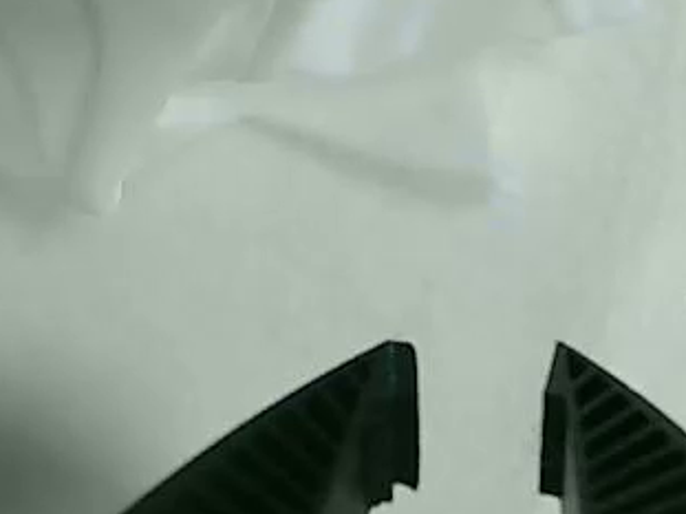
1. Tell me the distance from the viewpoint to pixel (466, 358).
Around 24.2 cm.
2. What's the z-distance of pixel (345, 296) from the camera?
Around 23.9 cm.
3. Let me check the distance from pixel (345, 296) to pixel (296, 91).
Around 5.0 cm.
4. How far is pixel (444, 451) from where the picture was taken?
Around 24.7 cm.
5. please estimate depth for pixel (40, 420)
Around 24.9 cm.
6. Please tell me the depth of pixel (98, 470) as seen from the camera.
Around 25.2 cm.
